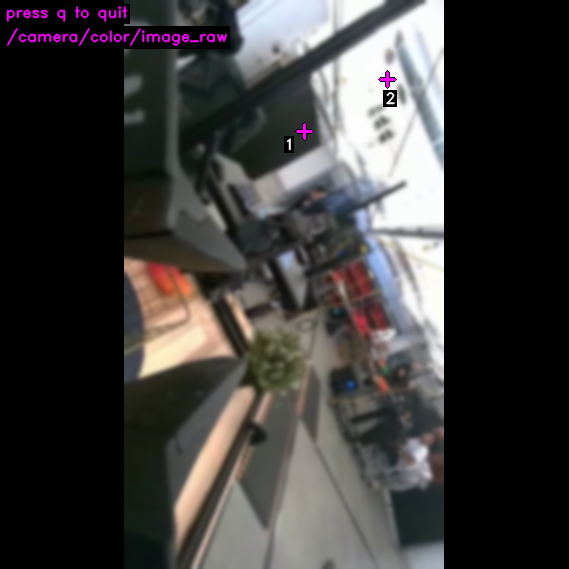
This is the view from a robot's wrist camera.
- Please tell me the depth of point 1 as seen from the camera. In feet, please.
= 12.8
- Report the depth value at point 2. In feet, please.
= 12.4
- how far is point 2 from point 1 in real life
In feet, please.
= 4.2
